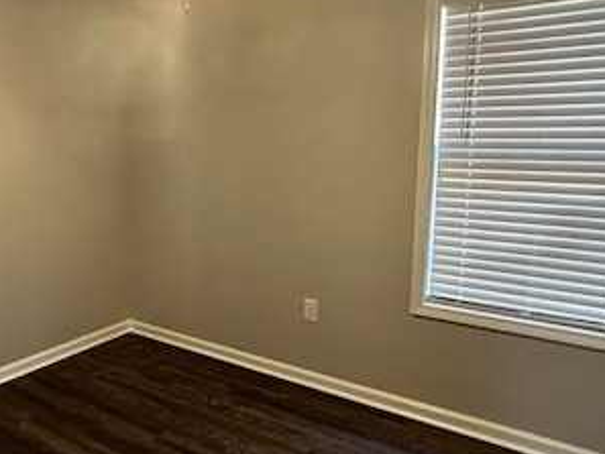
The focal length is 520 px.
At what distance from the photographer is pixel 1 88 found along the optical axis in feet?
7.97

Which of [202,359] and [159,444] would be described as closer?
[159,444]

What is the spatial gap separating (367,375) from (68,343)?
178 cm

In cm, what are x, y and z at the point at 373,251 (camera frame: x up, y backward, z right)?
(-11, -270, 31)

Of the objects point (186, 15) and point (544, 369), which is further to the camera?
point (186, 15)

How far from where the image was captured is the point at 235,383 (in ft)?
9.46

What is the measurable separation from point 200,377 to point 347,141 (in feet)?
5.02

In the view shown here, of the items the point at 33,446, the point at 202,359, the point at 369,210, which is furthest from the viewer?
the point at 202,359

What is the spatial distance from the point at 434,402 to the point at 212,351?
128 cm

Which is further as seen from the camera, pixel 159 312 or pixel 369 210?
pixel 159 312

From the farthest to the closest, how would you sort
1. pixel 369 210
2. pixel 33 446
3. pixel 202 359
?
1. pixel 202 359
2. pixel 369 210
3. pixel 33 446

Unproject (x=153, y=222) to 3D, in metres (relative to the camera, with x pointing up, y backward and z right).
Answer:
(0.03, -3.29, -1.01)

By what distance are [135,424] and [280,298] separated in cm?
103

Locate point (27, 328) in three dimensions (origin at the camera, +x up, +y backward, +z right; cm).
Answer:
(-59, -274, -161)

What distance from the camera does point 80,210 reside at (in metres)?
3.00

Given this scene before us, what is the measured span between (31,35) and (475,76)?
2240 millimetres

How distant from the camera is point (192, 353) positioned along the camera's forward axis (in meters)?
3.22

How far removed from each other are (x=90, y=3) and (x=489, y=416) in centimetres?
304

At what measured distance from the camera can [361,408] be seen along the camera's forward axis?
9.03ft

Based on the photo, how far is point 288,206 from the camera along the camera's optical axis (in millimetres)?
2855

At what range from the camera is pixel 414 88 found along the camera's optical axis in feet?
8.22

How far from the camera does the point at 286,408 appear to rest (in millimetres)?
2672

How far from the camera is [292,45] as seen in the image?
270cm
